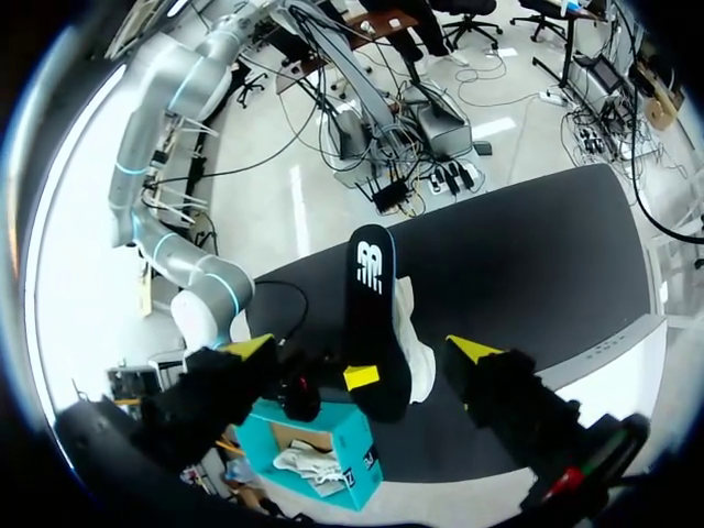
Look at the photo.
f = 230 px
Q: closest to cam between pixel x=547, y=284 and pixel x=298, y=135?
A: pixel x=547, y=284
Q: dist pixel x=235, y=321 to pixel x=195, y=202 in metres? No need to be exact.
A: ~1.9 m
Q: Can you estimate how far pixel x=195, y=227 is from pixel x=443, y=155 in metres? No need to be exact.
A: ~3.2 m
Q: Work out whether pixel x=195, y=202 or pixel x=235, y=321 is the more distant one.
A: pixel x=195, y=202
